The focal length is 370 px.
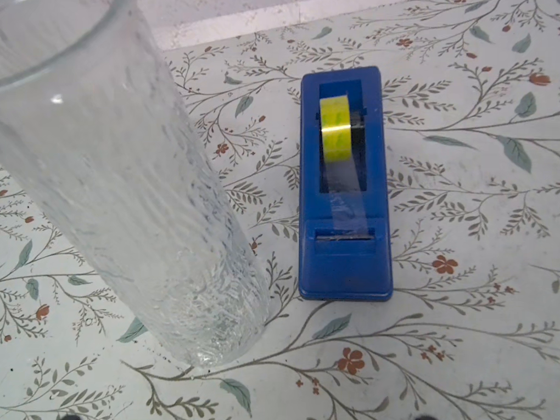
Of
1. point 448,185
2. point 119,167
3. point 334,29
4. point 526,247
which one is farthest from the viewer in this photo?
point 334,29

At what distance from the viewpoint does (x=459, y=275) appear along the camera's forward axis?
0.837 ft

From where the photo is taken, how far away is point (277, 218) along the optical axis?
302 millimetres

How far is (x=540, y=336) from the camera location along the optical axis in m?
0.228

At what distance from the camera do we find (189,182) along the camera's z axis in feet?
0.466

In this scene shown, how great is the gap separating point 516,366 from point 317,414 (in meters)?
0.117

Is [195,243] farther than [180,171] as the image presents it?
Yes

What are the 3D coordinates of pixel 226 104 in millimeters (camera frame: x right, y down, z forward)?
(-59, -105, 398)

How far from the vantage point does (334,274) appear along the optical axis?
230 mm

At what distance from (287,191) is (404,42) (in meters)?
0.216

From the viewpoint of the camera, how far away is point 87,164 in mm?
109

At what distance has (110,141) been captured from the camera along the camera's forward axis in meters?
0.109

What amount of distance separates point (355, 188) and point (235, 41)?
0.308m

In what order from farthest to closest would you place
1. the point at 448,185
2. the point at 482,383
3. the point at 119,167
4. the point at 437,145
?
the point at 437,145
the point at 448,185
the point at 482,383
the point at 119,167

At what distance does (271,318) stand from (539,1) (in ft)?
1.368

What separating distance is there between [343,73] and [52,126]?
0.755 feet

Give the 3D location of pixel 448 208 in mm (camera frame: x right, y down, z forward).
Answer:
(124, 0, 286)

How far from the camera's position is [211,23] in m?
0.493

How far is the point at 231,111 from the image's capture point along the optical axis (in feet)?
1.279

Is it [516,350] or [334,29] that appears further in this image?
[334,29]

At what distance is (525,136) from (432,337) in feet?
0.599

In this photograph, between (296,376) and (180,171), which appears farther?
(296,376)

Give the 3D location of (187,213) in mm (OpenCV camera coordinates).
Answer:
(-38, 1, 145)
